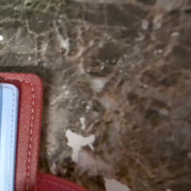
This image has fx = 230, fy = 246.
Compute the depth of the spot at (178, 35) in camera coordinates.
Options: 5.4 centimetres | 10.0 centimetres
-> 10.0 centimetres
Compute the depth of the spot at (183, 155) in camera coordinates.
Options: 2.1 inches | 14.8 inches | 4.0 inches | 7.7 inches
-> 4.0 inches
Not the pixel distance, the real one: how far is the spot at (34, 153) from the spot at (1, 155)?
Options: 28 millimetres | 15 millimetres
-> 15 millimetres
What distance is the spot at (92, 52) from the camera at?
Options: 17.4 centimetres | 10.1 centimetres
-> 10.1 centimetres
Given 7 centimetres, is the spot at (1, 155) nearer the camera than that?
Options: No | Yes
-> No
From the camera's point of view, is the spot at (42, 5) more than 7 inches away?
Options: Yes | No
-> No
